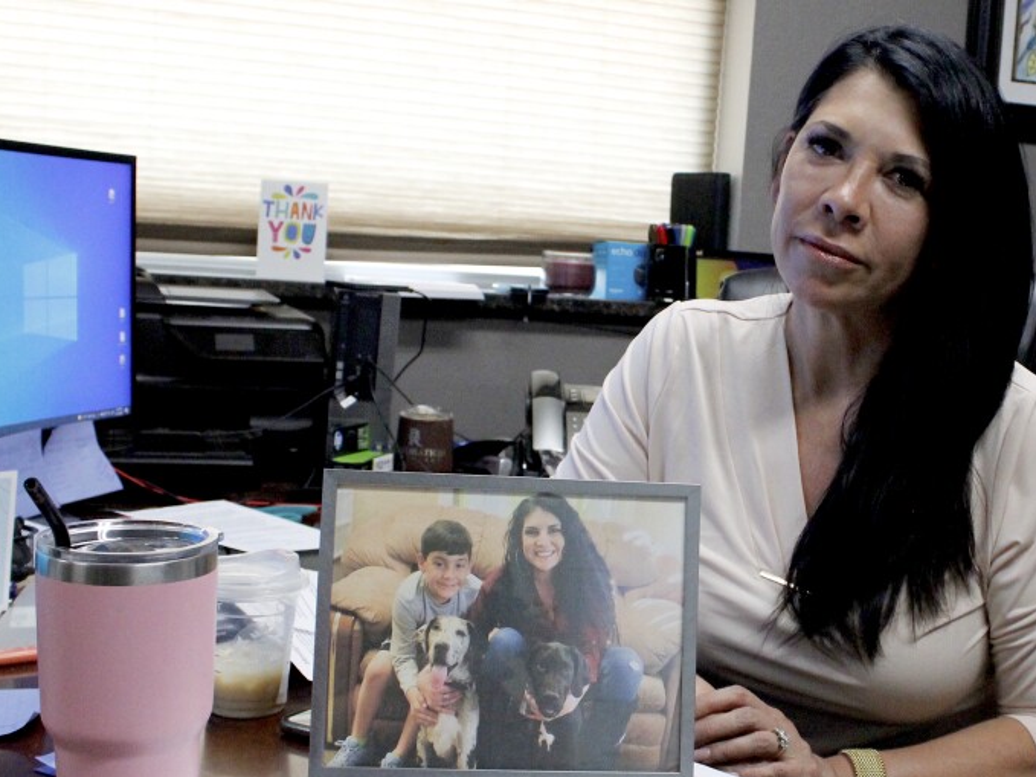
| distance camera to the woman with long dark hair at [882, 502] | 1.67 m. |
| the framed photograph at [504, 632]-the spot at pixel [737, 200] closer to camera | The framed photograph at [504, 632]. |
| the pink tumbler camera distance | 1.10 m. |
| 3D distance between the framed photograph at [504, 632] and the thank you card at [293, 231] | 1.47 m. |
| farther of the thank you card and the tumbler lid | The thank you card. |
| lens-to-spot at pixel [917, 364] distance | 1.73 m. |
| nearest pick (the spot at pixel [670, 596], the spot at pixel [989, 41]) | The spot at pixel [670, 596]. |
